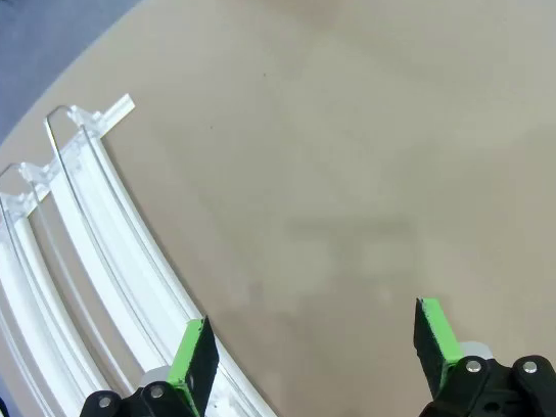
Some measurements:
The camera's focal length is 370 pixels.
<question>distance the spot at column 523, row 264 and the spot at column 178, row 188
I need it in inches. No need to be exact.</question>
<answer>10 inches</answer>
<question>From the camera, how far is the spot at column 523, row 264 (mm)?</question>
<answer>215 millimetres</answer>
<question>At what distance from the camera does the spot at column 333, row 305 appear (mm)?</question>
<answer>240 millimetres</answer>
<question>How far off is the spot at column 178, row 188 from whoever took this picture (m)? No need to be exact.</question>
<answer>0.27 metres</answer>
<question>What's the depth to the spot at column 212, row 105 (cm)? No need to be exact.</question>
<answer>28 centimetres</answer>
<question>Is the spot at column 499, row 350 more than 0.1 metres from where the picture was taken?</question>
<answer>yes</answer>
